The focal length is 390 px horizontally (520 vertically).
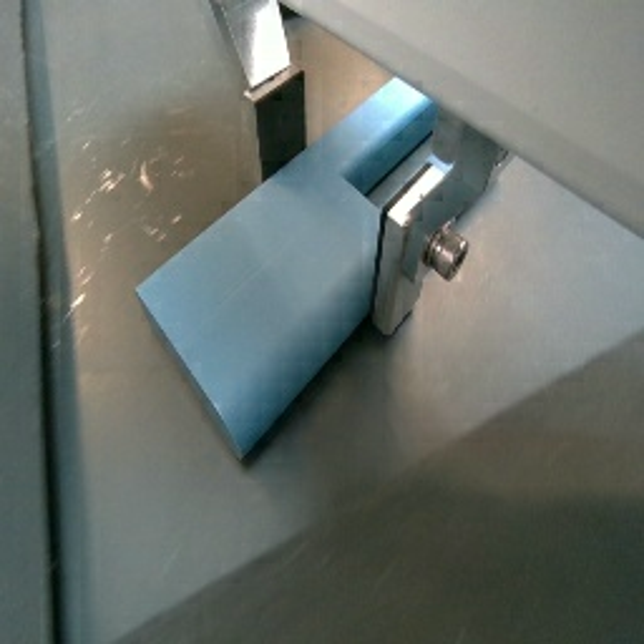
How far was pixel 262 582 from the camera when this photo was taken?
0.092 meters

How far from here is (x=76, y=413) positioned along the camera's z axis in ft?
0.406

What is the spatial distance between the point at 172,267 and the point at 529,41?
0.370ft

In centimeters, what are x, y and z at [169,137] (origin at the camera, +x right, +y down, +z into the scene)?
(-6.8, -6.5, 18.2)

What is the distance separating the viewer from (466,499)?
9.2 cm

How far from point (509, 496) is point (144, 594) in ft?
0.306

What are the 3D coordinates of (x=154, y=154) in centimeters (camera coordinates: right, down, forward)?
(-7.2, -5.7, 17.6)

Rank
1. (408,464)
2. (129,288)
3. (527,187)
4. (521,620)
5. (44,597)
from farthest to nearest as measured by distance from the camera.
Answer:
(527,187) → (129,288) → (408,464) → (44,597) → (521,620)

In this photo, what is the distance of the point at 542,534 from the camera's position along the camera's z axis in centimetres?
7.6

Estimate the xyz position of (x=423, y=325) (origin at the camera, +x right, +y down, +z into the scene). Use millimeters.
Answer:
(39, 1, 141)

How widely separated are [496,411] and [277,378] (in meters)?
0.072

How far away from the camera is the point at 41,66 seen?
20.3cm

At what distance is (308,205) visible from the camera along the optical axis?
0.479 ft

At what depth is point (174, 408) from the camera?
12.5cm

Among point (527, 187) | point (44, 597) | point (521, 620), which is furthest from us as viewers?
point (527, 187)

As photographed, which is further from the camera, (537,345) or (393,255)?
(537,345)

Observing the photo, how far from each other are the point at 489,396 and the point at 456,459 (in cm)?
3.2

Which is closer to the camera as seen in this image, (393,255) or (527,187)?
(393,255)

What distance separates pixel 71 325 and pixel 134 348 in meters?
0.025

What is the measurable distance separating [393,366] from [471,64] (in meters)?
0.080

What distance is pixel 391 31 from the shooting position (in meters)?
0.075

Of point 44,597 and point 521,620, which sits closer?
point 521,620

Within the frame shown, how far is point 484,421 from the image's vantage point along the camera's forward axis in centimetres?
12.6
